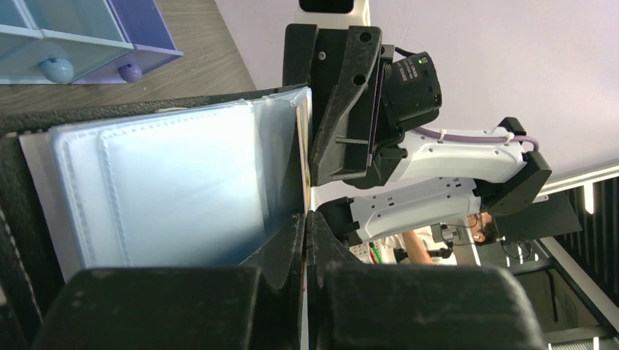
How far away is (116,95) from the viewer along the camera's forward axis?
32.3 centimetres

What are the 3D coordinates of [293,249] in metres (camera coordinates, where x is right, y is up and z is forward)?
(-0.005, -0.022, 0.093)

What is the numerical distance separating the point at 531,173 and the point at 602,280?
4.09 meters

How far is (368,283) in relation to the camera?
0.03 m

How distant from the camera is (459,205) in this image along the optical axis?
475 mm

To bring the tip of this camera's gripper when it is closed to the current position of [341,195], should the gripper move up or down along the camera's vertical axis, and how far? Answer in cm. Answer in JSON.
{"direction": "down", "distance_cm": 3.7}

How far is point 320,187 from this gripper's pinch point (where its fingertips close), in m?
0.72

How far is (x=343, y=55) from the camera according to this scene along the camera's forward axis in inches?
8.44

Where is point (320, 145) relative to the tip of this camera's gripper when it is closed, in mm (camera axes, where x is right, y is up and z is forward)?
(9, 34, 17)

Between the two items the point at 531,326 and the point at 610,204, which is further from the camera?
the point at 610,204

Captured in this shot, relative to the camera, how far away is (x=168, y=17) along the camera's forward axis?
0.46 metres

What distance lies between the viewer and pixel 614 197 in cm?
280.7

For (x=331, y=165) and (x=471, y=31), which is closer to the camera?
(x=331, y=165)

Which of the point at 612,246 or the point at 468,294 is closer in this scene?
the point at 468,294

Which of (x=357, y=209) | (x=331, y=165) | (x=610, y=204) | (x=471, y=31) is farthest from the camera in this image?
(x=610, y=204)

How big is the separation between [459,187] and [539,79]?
0.42 metres

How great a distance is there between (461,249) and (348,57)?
104.7 cm

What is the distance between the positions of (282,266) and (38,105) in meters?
0.28

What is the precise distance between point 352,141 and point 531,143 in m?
0.36

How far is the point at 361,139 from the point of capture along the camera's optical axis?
0.670 feet

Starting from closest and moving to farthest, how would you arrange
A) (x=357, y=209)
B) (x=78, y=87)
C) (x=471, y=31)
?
(x=78, y=87) < (x=357, y=209) < (x=471, y=31)

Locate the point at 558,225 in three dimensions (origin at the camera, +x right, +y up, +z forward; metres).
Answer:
(0.709, -0.142, 0.889)

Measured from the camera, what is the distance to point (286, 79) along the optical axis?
0.674ft

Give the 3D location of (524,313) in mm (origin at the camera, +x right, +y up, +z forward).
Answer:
(21, -14, 31)

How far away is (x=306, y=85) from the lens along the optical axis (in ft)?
0.65

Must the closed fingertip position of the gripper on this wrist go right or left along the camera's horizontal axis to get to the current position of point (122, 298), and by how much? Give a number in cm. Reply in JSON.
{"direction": "left", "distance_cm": 1.6}

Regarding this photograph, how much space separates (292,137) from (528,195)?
434 millimetres
